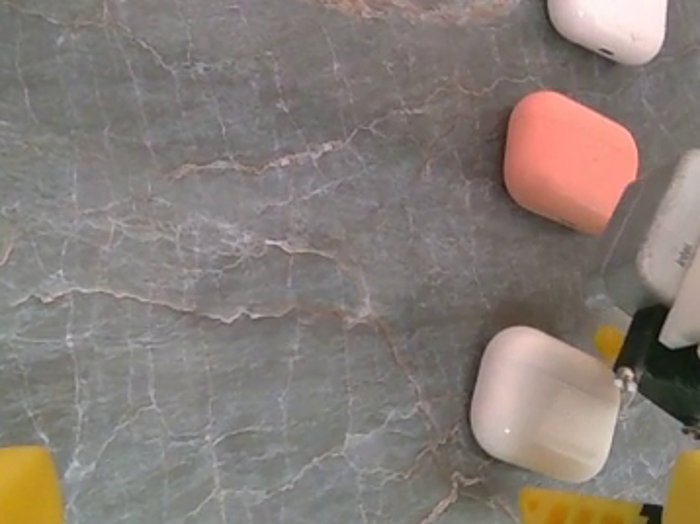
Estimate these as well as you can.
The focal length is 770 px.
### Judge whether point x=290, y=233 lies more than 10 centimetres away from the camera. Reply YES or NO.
YES

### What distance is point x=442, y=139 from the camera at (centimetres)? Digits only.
26.5

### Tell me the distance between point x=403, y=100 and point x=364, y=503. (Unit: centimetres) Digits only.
12.9

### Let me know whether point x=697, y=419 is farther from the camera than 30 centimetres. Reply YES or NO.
NO

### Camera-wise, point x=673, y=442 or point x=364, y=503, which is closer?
point x=364, y=503

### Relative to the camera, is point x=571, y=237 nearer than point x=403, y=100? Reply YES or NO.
NO

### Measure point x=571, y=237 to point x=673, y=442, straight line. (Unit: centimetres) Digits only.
10.1

